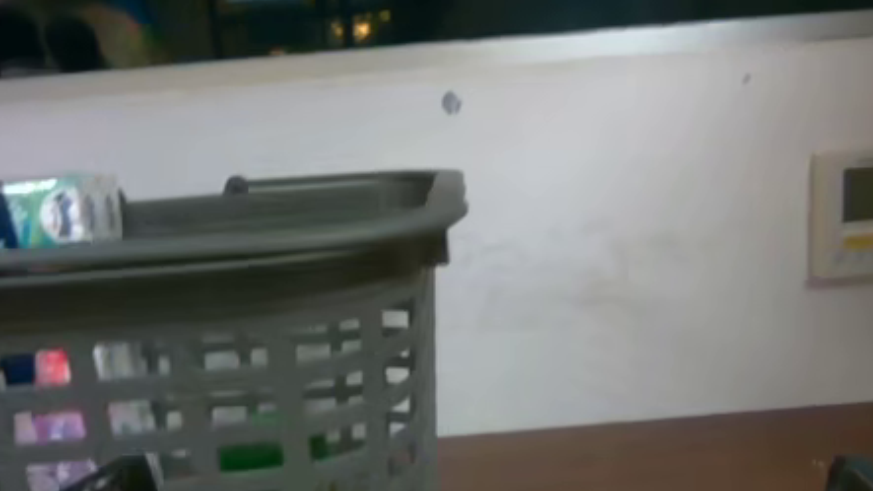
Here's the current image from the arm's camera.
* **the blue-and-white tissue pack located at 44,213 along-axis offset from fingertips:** 0.319 metres.
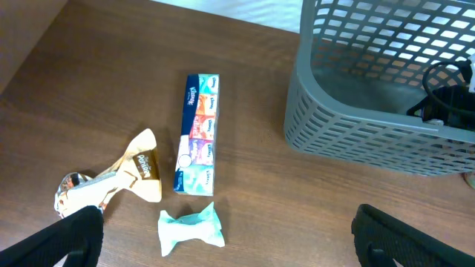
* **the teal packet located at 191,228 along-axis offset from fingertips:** 0.241 metres.
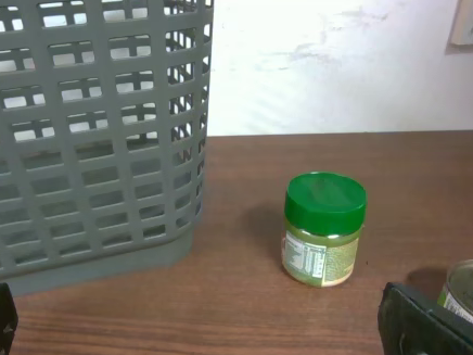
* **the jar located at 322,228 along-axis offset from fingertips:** 0.169 metres.
